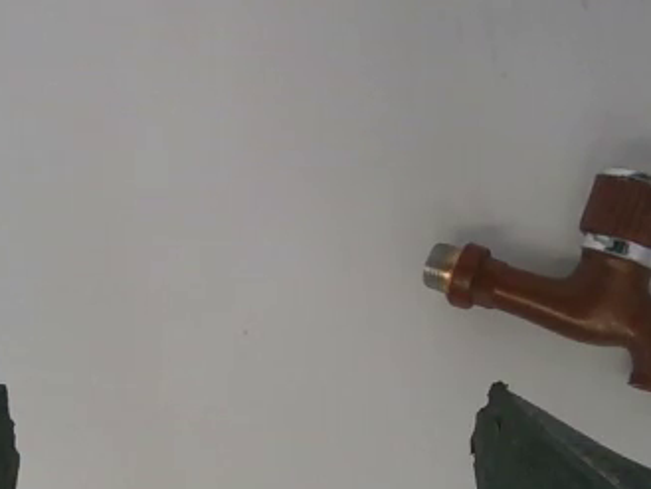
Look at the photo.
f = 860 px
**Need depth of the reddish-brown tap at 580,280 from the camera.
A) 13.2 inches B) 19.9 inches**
A

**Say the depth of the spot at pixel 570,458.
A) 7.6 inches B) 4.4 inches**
B

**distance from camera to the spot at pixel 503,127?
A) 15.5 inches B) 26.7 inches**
A

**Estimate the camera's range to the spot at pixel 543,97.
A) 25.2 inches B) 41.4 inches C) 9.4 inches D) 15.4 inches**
D

